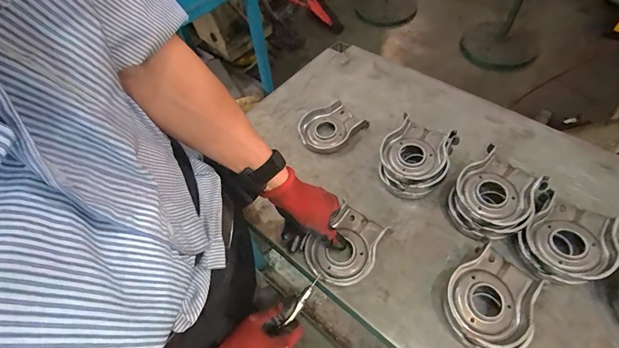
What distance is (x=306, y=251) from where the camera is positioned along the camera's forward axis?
47.0 centimetres

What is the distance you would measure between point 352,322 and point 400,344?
605 mm

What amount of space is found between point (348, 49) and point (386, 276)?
0.569 m

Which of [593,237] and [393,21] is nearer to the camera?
[593,237]

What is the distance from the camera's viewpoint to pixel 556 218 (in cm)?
45.8

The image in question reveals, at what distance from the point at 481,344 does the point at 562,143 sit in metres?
0.409

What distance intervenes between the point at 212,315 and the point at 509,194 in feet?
1.464

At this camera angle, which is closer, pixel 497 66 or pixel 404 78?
pixel 404 78

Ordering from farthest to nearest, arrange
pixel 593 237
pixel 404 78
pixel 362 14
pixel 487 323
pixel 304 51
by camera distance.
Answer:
pixel 362 14
pixel 304 51
pixel 404 78
pixel 593 237
pixel 487 323

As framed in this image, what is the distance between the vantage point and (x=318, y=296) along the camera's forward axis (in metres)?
1.019

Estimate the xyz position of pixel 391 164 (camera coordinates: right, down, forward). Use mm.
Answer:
(139, -17, 528)

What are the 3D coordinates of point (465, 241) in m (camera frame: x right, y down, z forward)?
(0.238, 0.104, 0.476)

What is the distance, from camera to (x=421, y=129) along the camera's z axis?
56.0cm

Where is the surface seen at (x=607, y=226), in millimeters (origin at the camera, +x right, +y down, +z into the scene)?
(419, 74, 438)

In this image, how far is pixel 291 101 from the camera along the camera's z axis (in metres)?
0.687

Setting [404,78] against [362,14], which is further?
[362,14]

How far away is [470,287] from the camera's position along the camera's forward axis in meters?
0.419

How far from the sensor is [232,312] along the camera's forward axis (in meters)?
0.405

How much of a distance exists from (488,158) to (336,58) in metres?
0.439

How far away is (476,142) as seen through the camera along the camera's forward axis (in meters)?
0.588

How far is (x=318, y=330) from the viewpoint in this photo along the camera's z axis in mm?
1082

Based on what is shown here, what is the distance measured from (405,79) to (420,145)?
9.66 inches

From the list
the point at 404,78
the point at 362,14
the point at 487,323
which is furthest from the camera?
the point at 362,14
